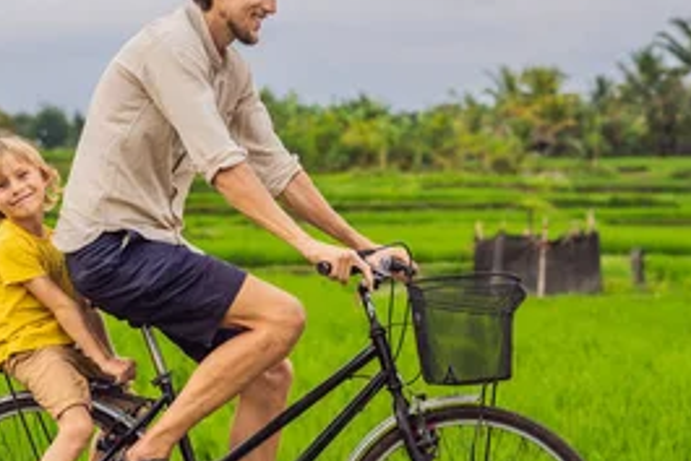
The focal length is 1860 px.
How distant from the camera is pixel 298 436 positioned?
25.0 feet

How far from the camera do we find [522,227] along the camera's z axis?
110ft

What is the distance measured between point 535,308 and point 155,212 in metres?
13.9

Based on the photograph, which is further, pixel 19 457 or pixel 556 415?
pixel 556 415

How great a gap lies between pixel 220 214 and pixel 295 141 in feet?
74.9

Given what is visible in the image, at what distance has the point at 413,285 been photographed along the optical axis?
3.75 meters

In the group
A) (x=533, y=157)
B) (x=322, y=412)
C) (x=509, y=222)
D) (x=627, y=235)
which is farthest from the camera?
(x=533, y=157)

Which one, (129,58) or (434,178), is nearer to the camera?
(129,58)

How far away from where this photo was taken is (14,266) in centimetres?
417

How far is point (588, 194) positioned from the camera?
43.0 metres

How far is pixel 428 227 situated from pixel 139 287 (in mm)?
26399

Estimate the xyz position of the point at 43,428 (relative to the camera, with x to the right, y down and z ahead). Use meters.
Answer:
(-0.71, 0.47, 4.34)

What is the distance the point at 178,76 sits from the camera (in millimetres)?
3845

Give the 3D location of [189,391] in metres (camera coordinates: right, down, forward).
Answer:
(-0.34, 0.35, 3.98)

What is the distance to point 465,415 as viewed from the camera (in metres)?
3.95

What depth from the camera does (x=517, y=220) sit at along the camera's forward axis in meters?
35.5

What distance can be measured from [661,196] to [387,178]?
14.1 meters

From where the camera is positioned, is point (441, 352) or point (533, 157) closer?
point (441, 352)

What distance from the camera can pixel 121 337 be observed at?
536 inches

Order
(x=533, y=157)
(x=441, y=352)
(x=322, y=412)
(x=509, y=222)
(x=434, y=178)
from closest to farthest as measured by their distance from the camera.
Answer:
(x=441, y=352) → (x=322, y=412) → (x=509, y=222) → (x=434, y=178) → (x=533, y=157)

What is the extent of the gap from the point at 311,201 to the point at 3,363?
801 mm

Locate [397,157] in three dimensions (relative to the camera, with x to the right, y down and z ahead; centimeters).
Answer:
(178, -250, 6417)

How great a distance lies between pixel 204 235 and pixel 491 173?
3098cm
